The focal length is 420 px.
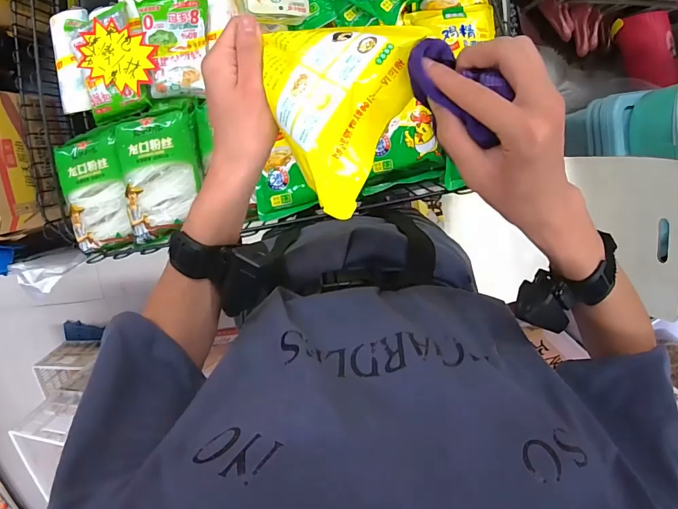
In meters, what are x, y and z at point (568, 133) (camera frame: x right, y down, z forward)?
(0.715, -0.330, 1.088)

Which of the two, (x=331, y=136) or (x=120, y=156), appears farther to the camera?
(x=120, y=156)

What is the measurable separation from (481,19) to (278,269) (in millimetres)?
489

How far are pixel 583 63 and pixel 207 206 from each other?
4.833ft

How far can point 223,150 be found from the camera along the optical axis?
0.309 metres

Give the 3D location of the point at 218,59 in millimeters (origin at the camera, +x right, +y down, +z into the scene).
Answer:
(-89, -149, 284)

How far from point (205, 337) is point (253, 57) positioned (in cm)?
26.7

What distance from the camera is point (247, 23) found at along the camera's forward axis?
11.05 inches

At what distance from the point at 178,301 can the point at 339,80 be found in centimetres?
23.9

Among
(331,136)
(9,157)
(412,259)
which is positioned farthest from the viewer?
(9,157)

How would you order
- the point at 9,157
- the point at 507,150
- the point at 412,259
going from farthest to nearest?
the point at 9,157 → the point at 412,259 → the point at 507,150

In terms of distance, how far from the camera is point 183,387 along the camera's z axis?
35.8cm

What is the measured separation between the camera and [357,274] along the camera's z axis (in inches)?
16.31

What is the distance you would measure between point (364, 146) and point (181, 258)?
7.25 inches

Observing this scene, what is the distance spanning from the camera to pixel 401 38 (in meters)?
0.264

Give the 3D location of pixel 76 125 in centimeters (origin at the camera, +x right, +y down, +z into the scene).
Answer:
(-52.6, -25.4, 68.9)

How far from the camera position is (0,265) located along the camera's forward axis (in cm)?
58.9

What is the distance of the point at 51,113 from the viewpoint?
689 mm

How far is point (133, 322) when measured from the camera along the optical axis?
33.8cm

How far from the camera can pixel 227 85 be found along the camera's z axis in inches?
11.30

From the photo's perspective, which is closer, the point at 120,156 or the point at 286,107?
the point at 286,107

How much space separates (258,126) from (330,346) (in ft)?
0.594

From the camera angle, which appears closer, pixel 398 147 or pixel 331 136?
pixel 331 136
